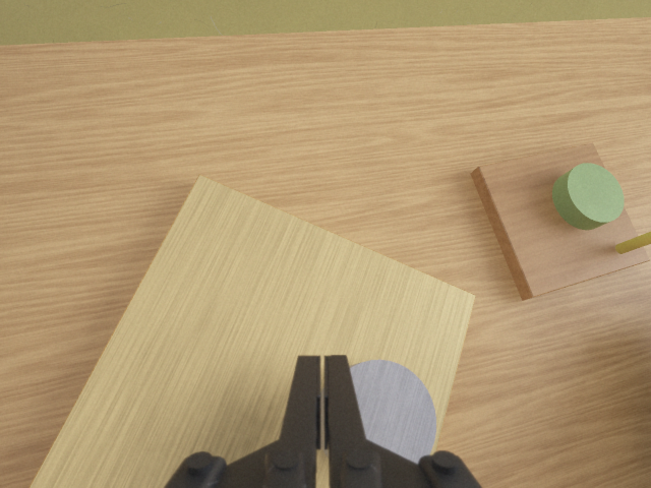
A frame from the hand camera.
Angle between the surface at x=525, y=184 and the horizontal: 0°
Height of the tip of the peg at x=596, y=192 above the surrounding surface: 1.2 cm
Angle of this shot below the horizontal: 68°
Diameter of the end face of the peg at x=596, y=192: 3.4 cm
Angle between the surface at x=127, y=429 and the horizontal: 0°
